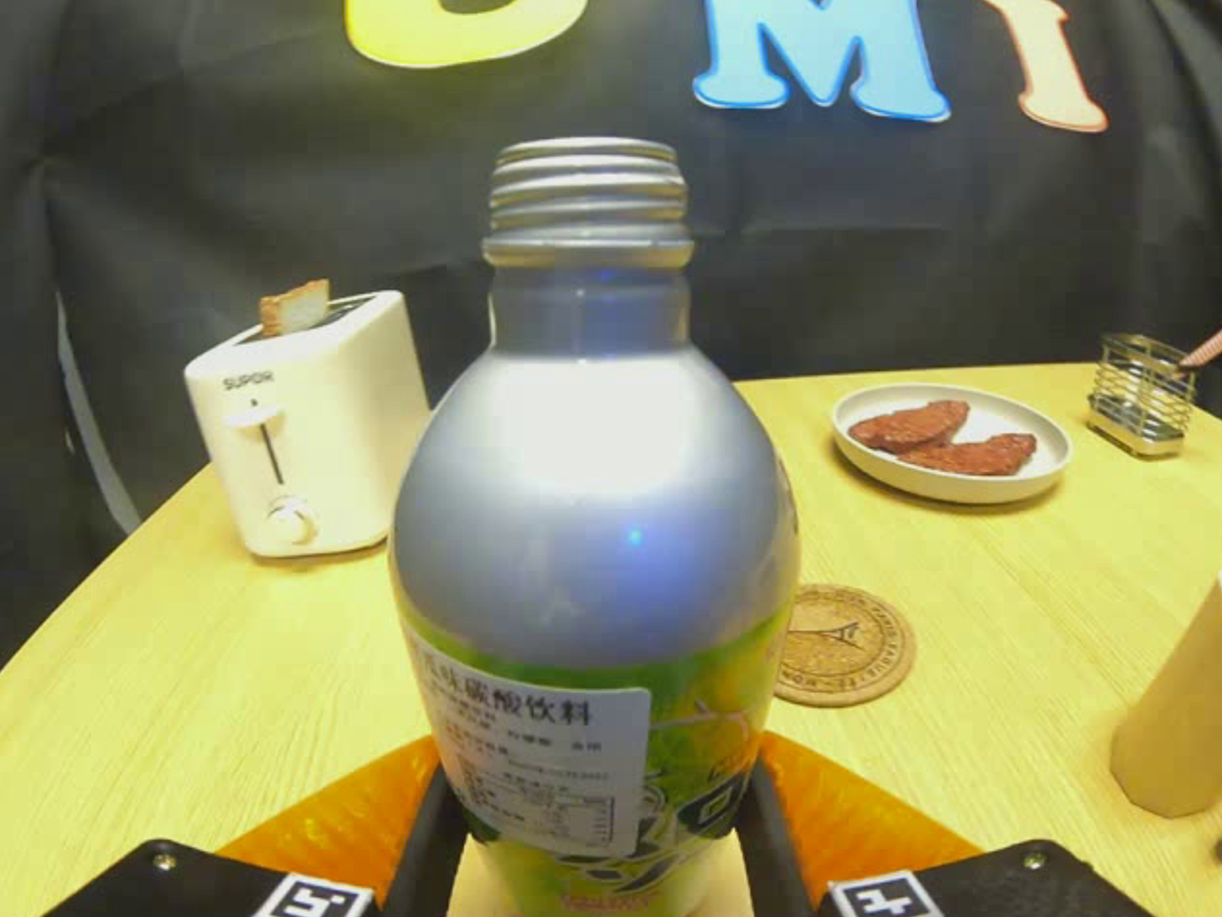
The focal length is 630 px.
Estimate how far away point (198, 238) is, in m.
0.587
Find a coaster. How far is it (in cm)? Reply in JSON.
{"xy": [842, 645], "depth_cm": 27.7}
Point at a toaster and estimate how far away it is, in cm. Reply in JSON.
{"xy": [310, 424], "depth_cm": 34.5}
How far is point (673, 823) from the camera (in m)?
0.095
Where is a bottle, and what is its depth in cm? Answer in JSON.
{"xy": [596, 540], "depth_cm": 7.2}
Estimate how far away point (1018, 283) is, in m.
0.682
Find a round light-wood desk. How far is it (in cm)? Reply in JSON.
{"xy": [161, 714], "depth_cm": 26.4}
